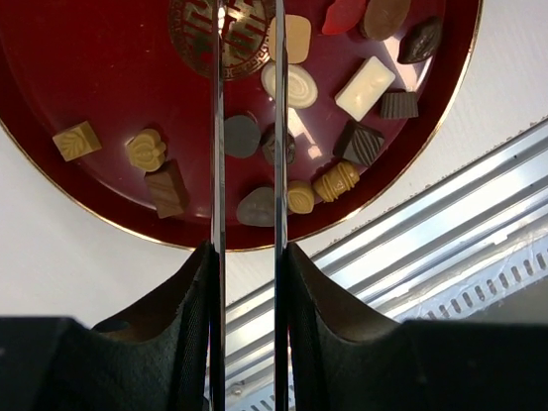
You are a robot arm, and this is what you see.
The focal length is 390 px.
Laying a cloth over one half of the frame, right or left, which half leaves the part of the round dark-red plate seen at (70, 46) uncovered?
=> right
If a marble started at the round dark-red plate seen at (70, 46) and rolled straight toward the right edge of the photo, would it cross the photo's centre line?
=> yes
